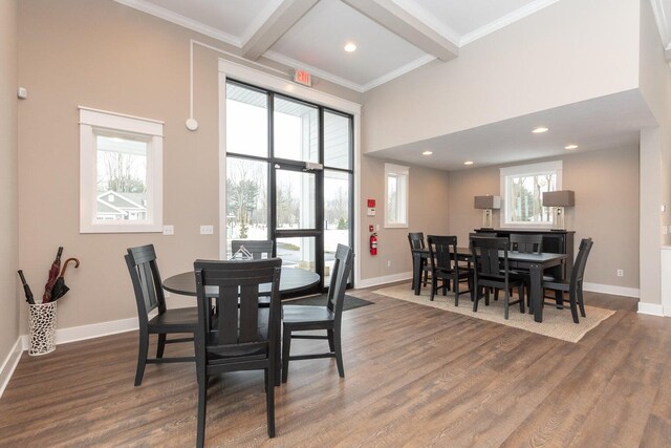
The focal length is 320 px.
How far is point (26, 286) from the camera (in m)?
2.867
